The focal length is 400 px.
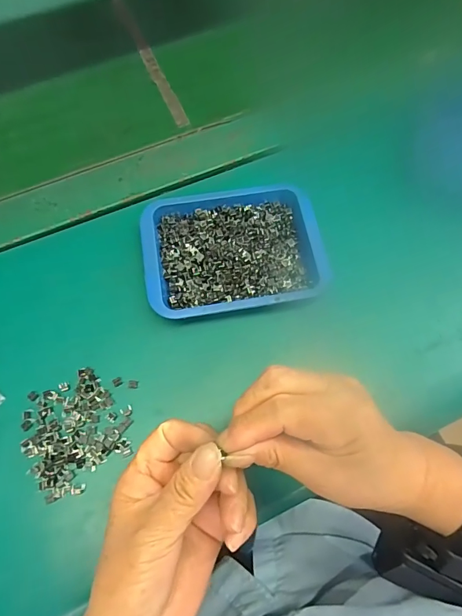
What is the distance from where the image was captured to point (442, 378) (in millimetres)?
346

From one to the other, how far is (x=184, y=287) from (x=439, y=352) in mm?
229

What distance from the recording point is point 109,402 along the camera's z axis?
32.5cm

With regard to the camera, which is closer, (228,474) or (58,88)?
(228,474)

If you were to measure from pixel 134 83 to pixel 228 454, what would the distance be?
0.428 m

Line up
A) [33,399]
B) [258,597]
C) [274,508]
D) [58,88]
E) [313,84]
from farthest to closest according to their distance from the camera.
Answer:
[313,84], [58,88], [258,597], [33,399], [274,508]

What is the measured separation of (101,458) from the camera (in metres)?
0.310

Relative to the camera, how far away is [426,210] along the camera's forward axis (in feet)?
1.430

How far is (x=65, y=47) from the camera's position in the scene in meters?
0.480

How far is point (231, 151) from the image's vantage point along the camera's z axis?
16.17 inches

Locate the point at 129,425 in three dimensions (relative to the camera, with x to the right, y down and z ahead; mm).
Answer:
(-81, 94, 319)

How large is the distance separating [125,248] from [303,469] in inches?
10.49

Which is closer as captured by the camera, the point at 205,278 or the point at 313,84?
the point at 205,278

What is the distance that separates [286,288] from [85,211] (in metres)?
0.206

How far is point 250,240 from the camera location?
1.198ft

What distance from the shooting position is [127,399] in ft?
1.072

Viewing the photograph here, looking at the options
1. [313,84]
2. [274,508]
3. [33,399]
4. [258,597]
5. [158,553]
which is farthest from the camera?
[313,84]

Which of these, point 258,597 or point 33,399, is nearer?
point 33,399

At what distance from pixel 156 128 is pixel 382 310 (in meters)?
0.306

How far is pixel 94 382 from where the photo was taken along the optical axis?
331 millimetres

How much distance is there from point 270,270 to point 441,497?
21.0 centimetres

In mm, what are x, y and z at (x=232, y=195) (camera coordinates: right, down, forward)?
(1, -107, 384)

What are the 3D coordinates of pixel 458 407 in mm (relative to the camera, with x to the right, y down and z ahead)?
(193, 85, 340)
